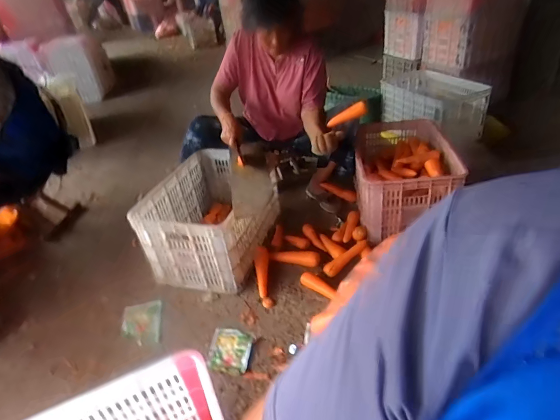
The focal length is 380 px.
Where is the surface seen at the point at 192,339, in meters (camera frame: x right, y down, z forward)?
(-0.260, 0.386, 1.141)

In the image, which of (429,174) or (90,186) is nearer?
(429,174)

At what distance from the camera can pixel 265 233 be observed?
4.705 ft

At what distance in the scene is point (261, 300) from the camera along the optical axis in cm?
122.8

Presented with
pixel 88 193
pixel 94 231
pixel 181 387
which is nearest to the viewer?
pixel 181 387

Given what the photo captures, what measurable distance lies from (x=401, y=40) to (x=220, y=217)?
5.658ft

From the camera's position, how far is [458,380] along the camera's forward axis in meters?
0.155

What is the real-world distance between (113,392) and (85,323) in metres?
0.592

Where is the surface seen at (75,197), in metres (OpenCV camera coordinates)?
(-1.026, -0.061, 1.956)

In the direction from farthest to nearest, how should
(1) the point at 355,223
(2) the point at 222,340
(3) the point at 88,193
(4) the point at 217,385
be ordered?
(3) the point at 88,193 > (1) the point at 355,223 > (2) the point at 222,340 > (4) the point at 217,385

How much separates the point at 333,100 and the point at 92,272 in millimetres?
1482

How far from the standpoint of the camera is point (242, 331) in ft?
3.749

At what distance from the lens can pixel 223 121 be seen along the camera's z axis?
1.438 metres

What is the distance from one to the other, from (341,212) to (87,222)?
109.2cm

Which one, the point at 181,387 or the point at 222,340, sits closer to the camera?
the point at 181,387

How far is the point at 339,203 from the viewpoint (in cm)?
157.1

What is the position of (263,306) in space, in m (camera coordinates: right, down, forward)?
(-0.050, 0.308, 1.211)

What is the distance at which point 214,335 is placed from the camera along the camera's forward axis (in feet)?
3.704

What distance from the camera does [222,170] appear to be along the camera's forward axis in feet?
5.208

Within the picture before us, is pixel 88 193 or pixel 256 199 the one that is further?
pixel 88 193

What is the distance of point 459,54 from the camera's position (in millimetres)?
2113

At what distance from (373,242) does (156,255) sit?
0.754m

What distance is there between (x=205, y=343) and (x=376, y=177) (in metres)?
0.799
